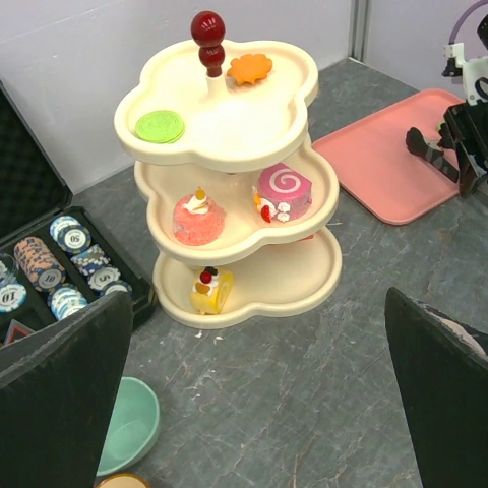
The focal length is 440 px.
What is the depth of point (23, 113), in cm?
62.7
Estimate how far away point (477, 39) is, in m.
0.731
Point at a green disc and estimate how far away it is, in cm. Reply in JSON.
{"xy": [161, 124], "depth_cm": 40.2}
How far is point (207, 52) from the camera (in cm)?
38.0
